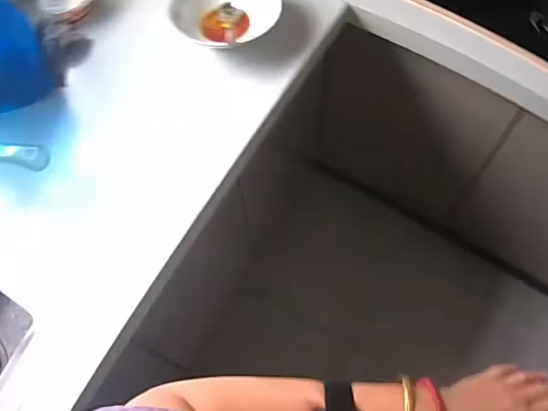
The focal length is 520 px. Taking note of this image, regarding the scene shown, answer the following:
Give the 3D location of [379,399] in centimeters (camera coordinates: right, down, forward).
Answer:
(7.7, 14.0, 35.1)

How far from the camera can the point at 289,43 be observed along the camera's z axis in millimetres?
814

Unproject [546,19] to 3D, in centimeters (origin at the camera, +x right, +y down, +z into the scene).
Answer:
(51.9, -36.2, 84.2)

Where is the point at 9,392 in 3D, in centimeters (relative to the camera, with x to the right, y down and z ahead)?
(-35.8, 25.0, 59.7)

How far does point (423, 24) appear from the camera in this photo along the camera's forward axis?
2.790ft

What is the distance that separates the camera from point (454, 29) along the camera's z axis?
852 mm

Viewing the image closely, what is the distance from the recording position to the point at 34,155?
0.641 metres

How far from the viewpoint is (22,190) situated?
78.6 centimetres

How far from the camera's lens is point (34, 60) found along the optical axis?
30.21 inches

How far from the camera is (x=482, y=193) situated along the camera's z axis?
1.200 metres

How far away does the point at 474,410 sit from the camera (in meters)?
0.357

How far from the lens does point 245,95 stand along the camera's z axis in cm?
77.6
